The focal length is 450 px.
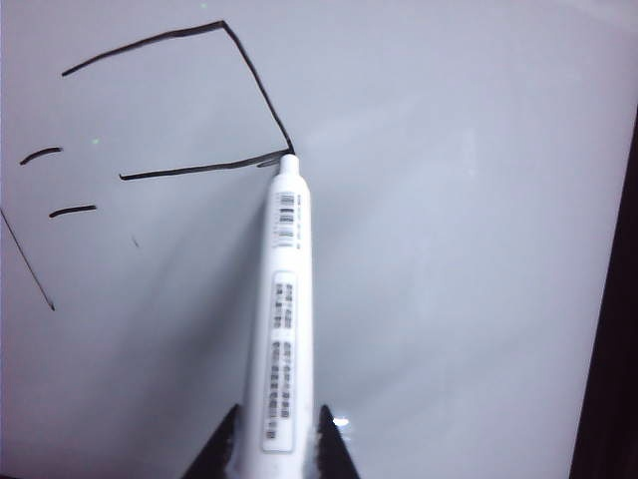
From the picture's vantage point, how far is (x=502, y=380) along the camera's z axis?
0.21 metres

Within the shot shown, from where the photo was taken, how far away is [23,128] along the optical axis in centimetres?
19.5

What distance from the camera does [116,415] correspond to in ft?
1.04

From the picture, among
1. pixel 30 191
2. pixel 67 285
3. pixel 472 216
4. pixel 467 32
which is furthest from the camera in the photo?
pixel 67 285

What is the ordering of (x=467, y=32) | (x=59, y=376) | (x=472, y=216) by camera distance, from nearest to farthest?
(x=467, y=32), (x=472, y=216), (x=59, y=376)

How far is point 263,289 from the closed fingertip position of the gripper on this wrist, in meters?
0.03

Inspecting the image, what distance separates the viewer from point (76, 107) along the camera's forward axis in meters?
0.18

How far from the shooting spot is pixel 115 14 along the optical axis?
6.24 inches

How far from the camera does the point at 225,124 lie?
171 millimetres

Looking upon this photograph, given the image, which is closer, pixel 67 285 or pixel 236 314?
pixel 236 314

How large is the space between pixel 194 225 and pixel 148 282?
0.05 m

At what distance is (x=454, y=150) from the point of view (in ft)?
0.52

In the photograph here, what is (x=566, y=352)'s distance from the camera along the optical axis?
0.19m

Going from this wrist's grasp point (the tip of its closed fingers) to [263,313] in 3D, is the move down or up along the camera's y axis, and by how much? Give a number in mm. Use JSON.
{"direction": "up", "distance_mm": 19}

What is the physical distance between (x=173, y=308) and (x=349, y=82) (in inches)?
5.95

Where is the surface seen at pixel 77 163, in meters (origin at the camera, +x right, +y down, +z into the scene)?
(-0.108, -0.033, 0.199)

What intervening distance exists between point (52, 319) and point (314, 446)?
0.25 metres

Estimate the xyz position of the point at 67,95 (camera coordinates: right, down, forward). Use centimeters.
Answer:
(-10.2, -5.7, 18.1)

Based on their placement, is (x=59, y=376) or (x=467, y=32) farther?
(x=59, y=376)

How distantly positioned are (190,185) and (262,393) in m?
0.12

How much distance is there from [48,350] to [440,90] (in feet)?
0.94

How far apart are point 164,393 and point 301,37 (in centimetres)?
23.1

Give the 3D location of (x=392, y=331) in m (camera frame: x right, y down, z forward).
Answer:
(0.031, 0.043, 0.210)

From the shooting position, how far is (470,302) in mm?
191

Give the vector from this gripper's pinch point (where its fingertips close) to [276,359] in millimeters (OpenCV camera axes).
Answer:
(-1, -11, 1)

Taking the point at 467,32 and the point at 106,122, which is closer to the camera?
the point at 467,32

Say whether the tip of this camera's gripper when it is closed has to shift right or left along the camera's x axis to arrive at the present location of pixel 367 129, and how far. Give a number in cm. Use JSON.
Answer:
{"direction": "right", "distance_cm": 2.4}
